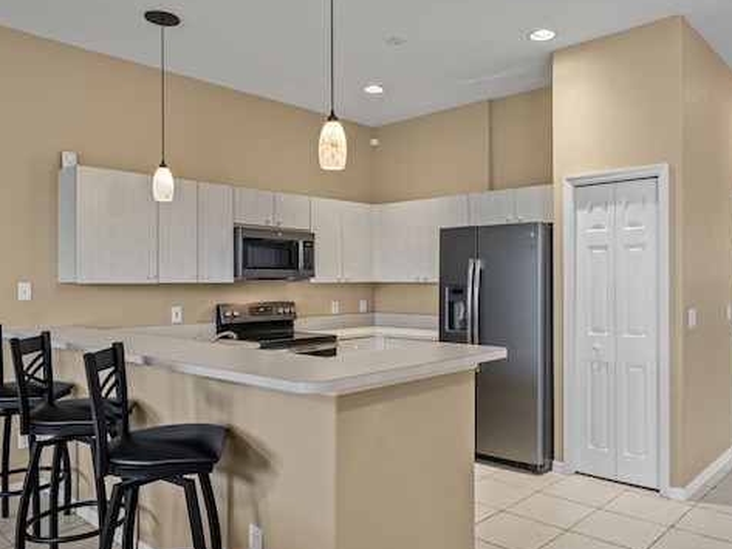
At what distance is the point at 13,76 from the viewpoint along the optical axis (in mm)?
4042

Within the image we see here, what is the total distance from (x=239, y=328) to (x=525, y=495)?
2594 mm

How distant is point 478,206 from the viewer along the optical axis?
5.14 meters

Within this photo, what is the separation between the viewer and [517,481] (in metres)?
4.01

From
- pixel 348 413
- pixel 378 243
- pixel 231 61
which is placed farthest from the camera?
pixel 378 243

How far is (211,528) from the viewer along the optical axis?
7.74ft

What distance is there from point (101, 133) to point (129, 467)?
2.98 m

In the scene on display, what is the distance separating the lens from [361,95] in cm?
531

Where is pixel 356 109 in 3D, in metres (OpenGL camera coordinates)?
(-0.08, 1.55, -5.75)

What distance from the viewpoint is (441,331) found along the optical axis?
15.7ft

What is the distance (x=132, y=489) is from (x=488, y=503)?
7.12 feet

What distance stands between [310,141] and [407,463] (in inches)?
157

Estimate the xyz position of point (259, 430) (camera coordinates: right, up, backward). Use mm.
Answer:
(-406, -599, -2357)

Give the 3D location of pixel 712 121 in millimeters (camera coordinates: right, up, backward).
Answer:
(2392, 1059, -4069)

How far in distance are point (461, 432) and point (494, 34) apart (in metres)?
2.65

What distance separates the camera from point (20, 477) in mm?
4013

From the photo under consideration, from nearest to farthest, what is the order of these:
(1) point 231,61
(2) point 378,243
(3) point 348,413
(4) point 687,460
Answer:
(3) point 348,413
(4) point 687,460
(1) point 231,61
(2) point 378,243

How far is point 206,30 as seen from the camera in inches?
156

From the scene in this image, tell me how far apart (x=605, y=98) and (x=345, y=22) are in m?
1.75

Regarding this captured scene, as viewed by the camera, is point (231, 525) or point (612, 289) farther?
point (612, 289)

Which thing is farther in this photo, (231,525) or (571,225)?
(571,225)

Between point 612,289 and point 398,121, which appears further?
point 398,121

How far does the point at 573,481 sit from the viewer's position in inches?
156
